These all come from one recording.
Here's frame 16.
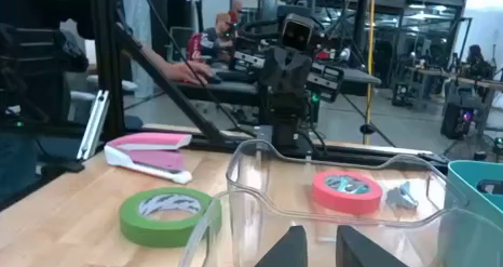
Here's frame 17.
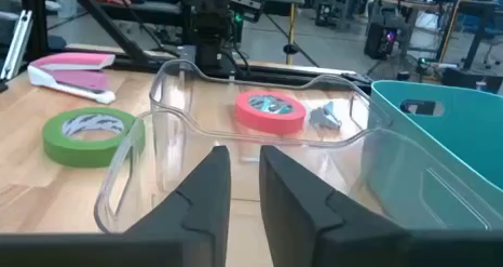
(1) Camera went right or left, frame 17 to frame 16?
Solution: left
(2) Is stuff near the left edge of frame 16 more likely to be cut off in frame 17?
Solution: yes
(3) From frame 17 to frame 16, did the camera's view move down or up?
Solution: up
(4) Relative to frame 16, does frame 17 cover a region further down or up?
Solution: down
